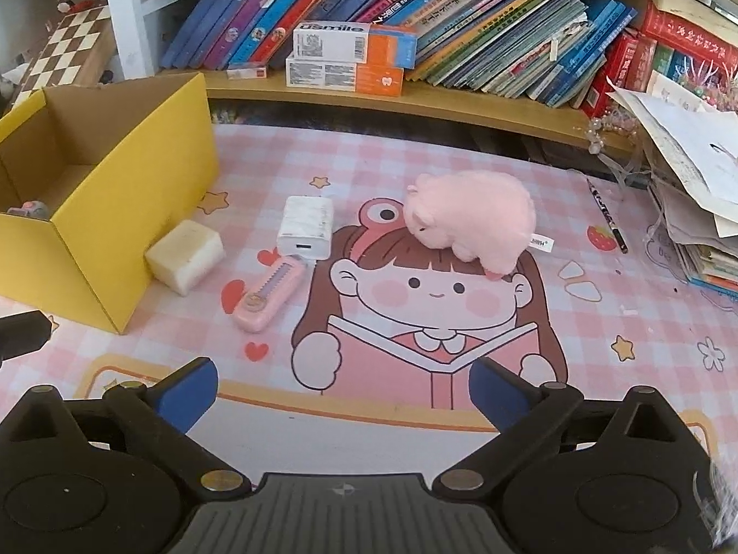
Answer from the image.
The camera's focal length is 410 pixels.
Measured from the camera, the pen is 38.7 cm away.
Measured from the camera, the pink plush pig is 30.0 cm away.
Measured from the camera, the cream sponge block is 29.8 cm away.
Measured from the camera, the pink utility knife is 29.2 cm away.
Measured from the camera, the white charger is 32.5 cm away.
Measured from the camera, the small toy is 31.7 cm away.
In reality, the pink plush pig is 7.4 cm wide.
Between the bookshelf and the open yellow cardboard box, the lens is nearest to the open yellow cardboard box.
